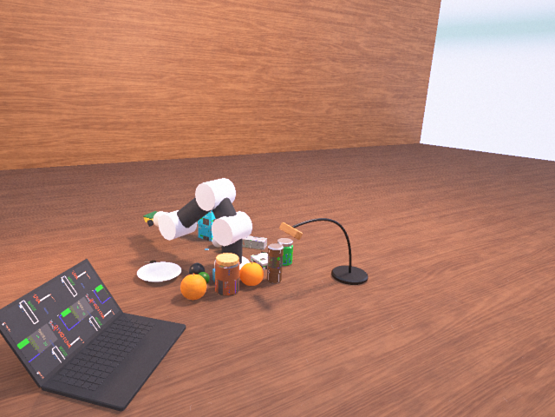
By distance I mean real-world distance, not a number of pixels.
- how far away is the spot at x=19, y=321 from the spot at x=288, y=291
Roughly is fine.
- 776 millimetres
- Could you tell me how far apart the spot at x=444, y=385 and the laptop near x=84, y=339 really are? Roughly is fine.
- 882 millimetres
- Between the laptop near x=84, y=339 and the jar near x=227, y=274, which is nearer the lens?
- the laptop
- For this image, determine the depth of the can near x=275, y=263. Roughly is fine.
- 1294 millimetres
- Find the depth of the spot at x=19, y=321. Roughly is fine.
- 804 millimetres
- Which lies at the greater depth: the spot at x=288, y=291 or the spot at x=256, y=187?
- the spot at x=256, y=187
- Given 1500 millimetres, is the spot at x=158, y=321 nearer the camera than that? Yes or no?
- yes
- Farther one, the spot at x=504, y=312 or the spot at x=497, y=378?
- the spot at x=504, y=312
